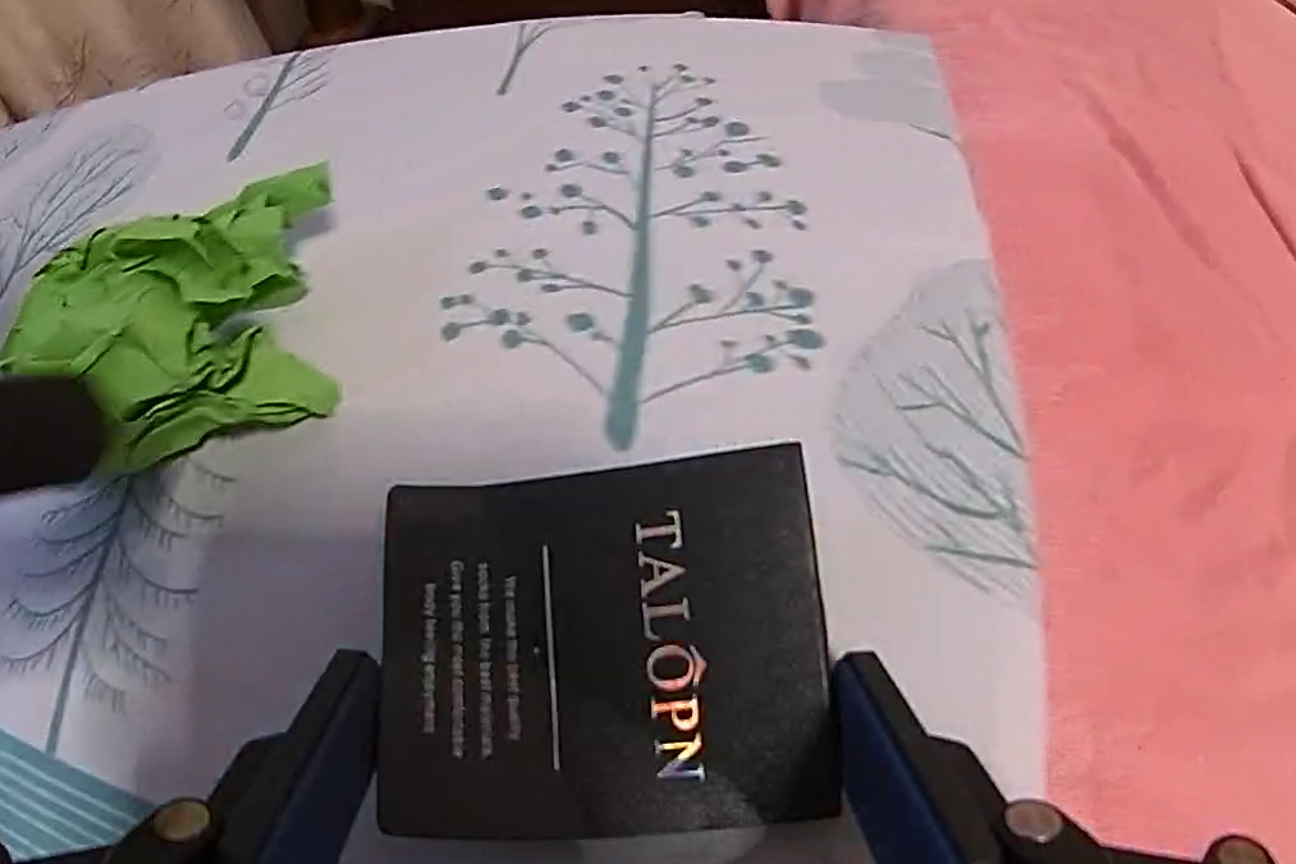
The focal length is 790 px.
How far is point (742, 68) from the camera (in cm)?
21.6
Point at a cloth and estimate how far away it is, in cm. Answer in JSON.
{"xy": [706, 191], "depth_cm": 18.9}
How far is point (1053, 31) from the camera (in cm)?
42.3
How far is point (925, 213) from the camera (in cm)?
17.9
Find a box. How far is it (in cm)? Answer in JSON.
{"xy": [604, 639], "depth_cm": 12.2}
